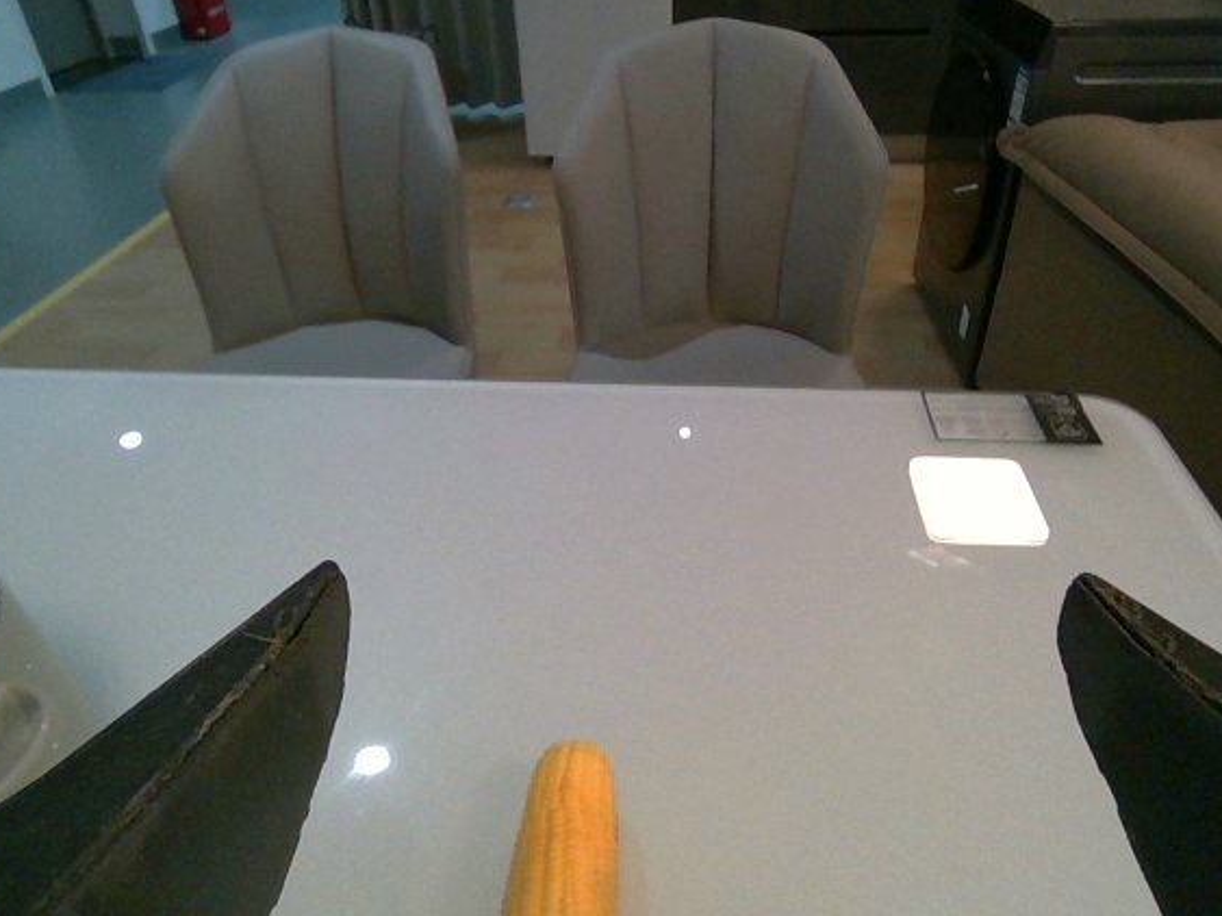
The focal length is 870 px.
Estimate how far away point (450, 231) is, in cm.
117.8
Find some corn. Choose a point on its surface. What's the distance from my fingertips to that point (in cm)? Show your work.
Where the fingertips would meet: pixel (700, 599), depth ≈ 10.0 cm
Corn: pixel (567, 841), depth ≈ 36.8 cm
Ahead = object depth - fingertip depth = 36.8 - 10.0 = 26.8 cm
Right of the fingertips ≈ -3.6 cm
Down from the fingertips ≈ 16.4 cm
Straight-line distance = √(ahead² + right² + down²) = √(26.8² + (-3.6)² + 16.4²) = 31.6 cm
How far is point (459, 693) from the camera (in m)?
0.51
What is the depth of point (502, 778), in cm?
45.6
